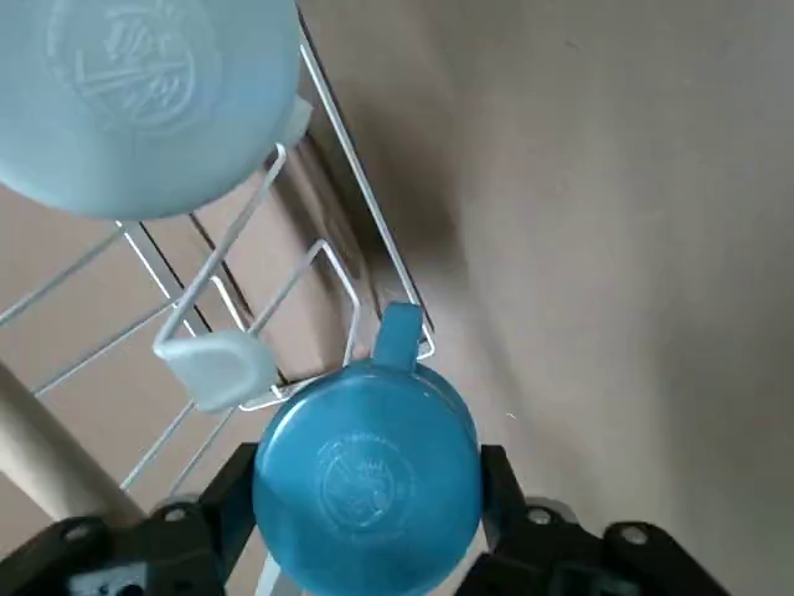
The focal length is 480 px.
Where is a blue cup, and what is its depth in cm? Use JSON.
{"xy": [367, 499], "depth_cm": 12.3}
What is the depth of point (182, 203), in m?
0.099
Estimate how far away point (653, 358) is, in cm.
29.0
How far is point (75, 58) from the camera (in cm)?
7.6
